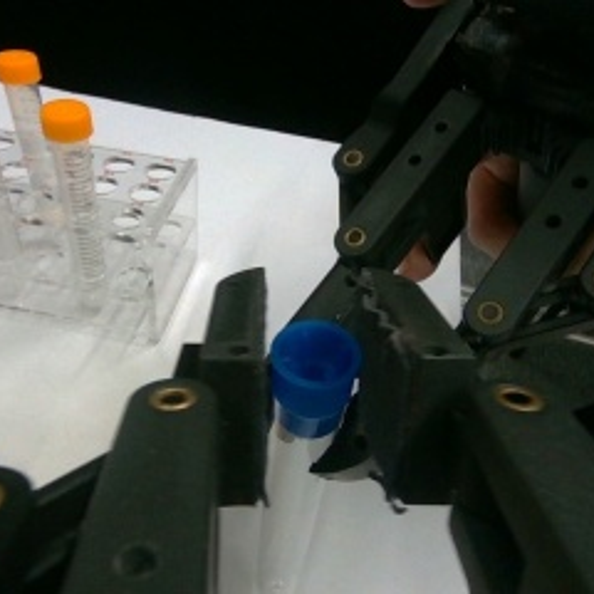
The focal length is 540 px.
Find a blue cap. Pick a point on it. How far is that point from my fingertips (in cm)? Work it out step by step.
Where the fingertips would meet: at (308, 333), depth ≈ 11.4 cm
Blue cap: at (313, 367), depth ≈ 10.2 cm
Ahead = object depth − fingertip depth = 10.2 − 11.4 = -1.2 cm
Right of the fingertips ≈ 0.0 cm
Down from the fingertips ≈ 0.6 cm
Distance = √(ahead² + right² + down²) = √((-1.2)² + 0.0² + 0.6²) = 1.3 cm
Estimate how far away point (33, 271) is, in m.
0.311
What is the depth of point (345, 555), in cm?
21.9
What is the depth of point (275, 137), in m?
0.495
